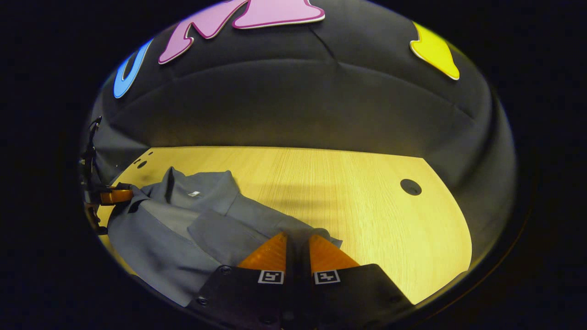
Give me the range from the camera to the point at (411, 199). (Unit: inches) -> 8.5 in
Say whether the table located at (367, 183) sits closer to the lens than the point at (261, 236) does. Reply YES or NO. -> NO
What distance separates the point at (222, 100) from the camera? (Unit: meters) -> 0.252 m
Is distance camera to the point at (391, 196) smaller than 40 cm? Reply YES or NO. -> YES
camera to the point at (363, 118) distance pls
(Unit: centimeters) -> 26.4 cm
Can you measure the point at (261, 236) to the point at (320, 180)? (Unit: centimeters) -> 15.7 cm
